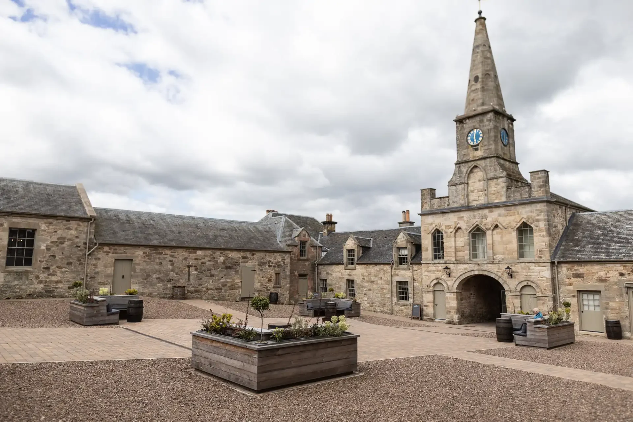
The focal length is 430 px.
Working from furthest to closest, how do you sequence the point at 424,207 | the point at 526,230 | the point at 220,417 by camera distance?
the point at 424,207 > the point at 526,230 > the point at 220,417

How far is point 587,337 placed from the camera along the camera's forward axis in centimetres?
1836

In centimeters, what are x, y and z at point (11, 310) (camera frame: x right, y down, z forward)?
(-1255, 407, 1764)

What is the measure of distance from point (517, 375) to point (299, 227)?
26.0 metres

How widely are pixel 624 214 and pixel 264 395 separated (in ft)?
66.2

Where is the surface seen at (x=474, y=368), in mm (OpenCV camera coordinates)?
(3896, 3880, 10586)

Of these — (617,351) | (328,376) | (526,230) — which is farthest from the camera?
(526,230)

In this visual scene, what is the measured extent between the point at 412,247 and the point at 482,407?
20.4 m

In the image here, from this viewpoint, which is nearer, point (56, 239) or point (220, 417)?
point (220, 417)

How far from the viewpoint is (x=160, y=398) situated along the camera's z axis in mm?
7355

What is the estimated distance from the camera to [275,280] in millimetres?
31562

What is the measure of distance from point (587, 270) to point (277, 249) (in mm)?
19693

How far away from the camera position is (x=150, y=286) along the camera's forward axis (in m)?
25.9

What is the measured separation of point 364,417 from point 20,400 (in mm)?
5446

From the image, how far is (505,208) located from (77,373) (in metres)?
20.1

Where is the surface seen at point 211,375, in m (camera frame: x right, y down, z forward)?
(-2.20, 3.43, 8.98)

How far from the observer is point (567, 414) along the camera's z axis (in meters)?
7.16

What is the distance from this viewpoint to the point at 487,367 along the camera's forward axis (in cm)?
1076

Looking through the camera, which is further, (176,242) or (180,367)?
(176,242)

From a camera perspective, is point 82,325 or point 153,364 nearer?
point 153,364

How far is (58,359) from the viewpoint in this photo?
9508 millimetres

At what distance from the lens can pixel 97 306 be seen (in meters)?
15.7

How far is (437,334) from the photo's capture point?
723 inches
